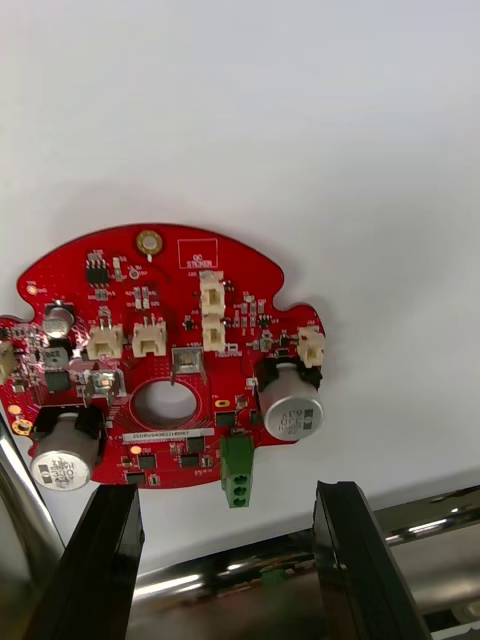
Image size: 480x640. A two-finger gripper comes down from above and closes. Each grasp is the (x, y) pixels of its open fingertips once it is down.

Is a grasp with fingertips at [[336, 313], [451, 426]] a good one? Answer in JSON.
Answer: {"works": false, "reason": "misses"}

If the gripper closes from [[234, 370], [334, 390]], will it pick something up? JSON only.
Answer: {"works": true}

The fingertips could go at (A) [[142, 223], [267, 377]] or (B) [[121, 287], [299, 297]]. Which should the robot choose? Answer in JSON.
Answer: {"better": "B", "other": "blocked"}

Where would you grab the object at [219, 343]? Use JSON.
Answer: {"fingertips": [[171, 303], [251, 301]]}

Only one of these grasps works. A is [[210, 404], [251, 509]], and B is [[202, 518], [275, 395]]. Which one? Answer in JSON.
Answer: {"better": "A", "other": "blocked"}

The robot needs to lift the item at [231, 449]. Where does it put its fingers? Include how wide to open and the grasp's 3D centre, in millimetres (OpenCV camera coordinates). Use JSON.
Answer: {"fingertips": [[186, 462], [283, 462]], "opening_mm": 31, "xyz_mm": [2, 48, 124]}

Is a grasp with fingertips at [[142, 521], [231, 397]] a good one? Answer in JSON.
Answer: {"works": false, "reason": "misses"}

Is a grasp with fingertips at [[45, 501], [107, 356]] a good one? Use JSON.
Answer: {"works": true}

